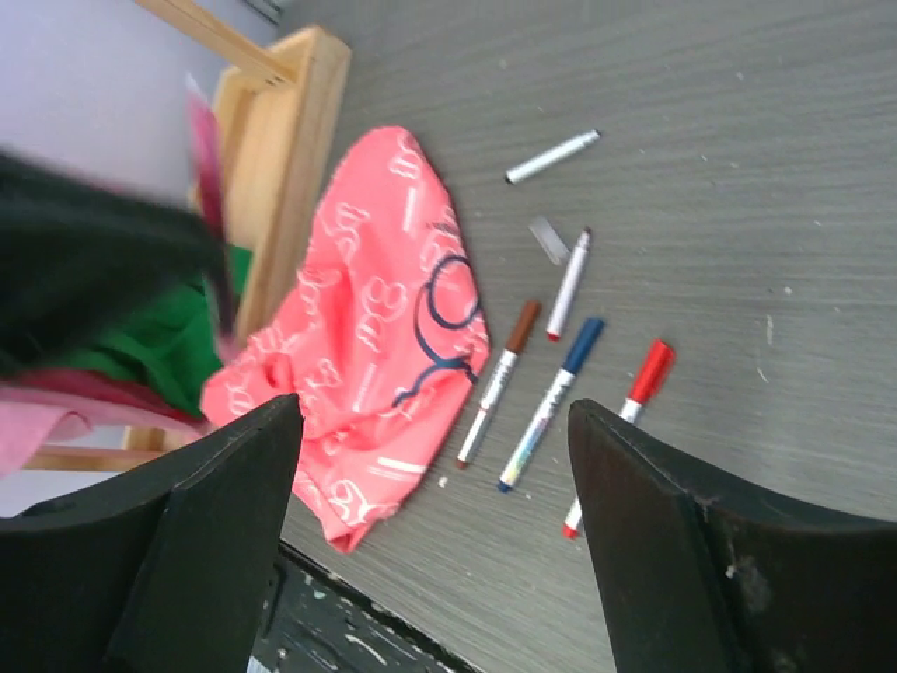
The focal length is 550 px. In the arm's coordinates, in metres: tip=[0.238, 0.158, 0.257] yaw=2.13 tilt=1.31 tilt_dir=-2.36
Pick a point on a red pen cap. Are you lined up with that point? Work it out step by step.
Red pen cap: pixel (662, 356)
Spot straight below the gripper: (698, 481)
Gap right in the picture ~ -0.007 m
Gap up in the picture ~ 0.076 m
Picture right, in the arm's axes = (cos(yaw), sin(yaw)) = (cos(2.13), sin(2.13)) = (-0.531, 0.848)
Picture up, in the arm's axes = (-sin(yaw), cos(yaw)) = (-0.848, -0.531)
Move = gap right * picture right + gap up * picture up = -0.007 * (-0.531, 0.848) + 0.076 * (-0.848, -0.531) = (-0.061, -0.046) m
Goal = tip + move = (0.238, 0.158) + (-0.061, -0.046) = (0.177, 0.112) m
Length of the move = sqrt((-0.061)**2 + (-0.046)**2) = 0.076 m
Lined up (within 0.02 m)? 0.076 >= 0.02, so no
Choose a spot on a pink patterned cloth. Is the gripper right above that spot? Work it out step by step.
Pink patterned cloth: pixel (379, 340)
Spot straight below the gripper: (698, 481)
Gap right in the picture ~ -0.221 m
Gap up in the picture ~ 0.128 m
Picture right, in the arm's axes = (cos(yaw), sin(yaw)) = (cos(2.13), sin(2.13)) = (-0.531, 0.848)
Picture up, in the arm's axes = (-sin(yaw), cos(yaw)) = (-0.848, -0.531)
Move = gap right * picture right + gap up * picture up = -0.221 * (-0.531, 0.848) + 0.128 * (-0.848, -0.531) = (0.009, -0.255) m
Goal = tip + move = (0.238, 0.158) + (0.009, -0.255) = (0.247, -0.097) m
Length of the move = sqrt(0.009**2 + (-0.255)**2) = 0.255 m
Lined up (within 0.02 m)? 0.255 >= 0.02, so no
